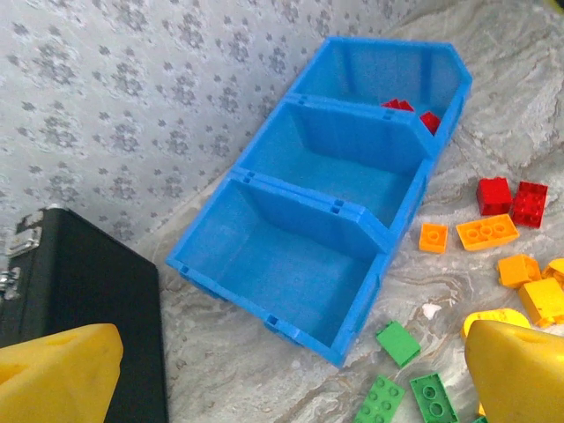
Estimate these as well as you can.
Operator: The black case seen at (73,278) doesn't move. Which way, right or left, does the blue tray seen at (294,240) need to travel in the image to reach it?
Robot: left
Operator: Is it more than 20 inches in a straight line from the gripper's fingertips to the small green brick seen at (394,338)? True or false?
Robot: false
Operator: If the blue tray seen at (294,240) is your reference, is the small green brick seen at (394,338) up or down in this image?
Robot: down
